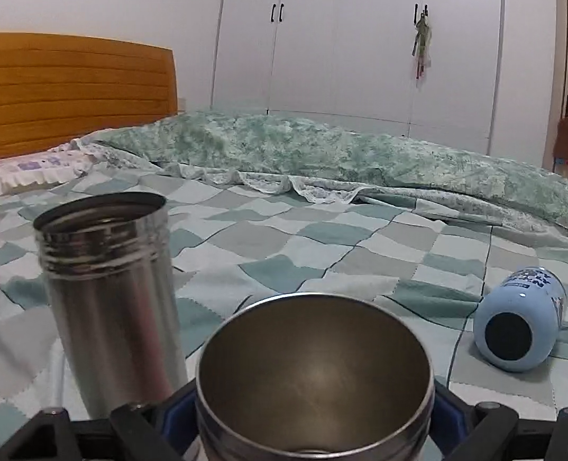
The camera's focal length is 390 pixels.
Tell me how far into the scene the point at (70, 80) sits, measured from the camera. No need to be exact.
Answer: around 143 cm
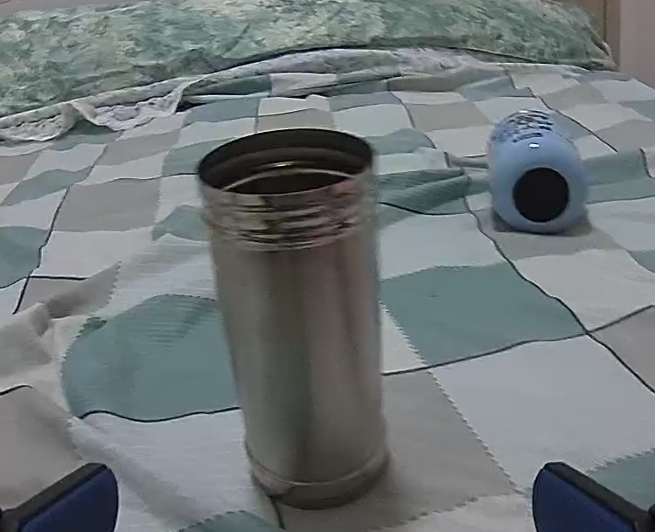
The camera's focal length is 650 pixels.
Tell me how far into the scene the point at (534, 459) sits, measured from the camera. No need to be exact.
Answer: around 27 cm
